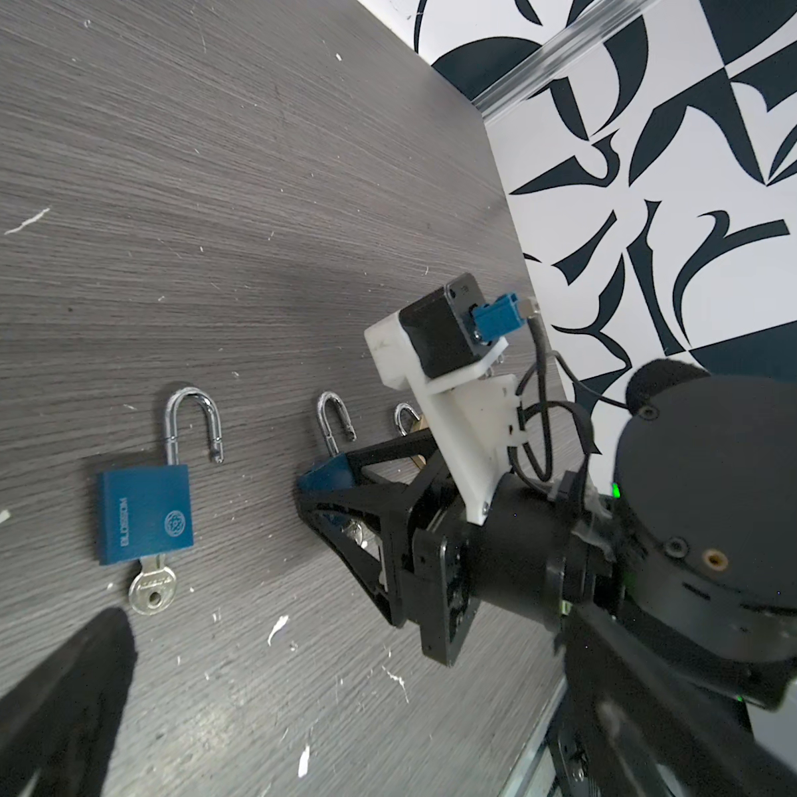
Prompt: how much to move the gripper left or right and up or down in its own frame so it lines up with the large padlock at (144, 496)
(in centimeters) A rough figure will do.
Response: It's 8 cm left and 4 cm down.

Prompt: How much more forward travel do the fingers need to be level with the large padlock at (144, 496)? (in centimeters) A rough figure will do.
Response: About 9 cm, forward only.

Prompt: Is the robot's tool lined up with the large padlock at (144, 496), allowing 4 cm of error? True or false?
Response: false

